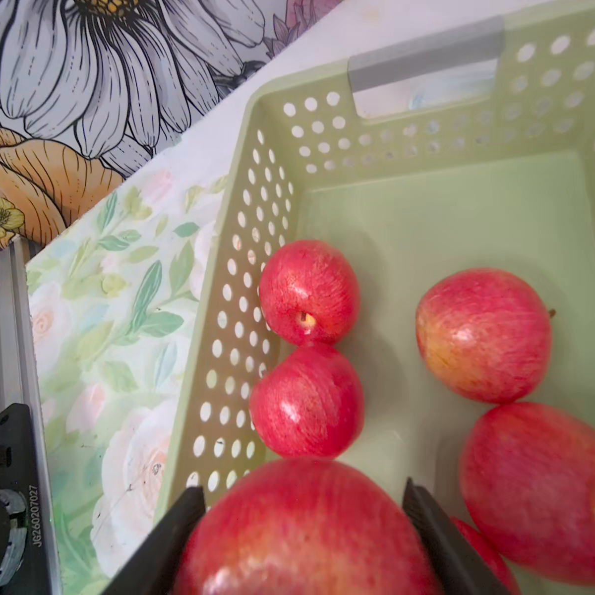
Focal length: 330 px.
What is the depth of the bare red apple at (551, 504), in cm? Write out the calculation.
Physical size ~ 5.5 cm
Edges: (520, 564), (592, 428)
Apparent size = sqrt((592 - 520)**2 + (564 - 428)**2) = 154 px
Distance = focal length * physical size / apparent size = 330 * 5.5 / 154 = 11.8 cm
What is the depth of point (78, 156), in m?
0.374
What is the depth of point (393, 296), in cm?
22.0
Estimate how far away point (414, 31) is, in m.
0.306
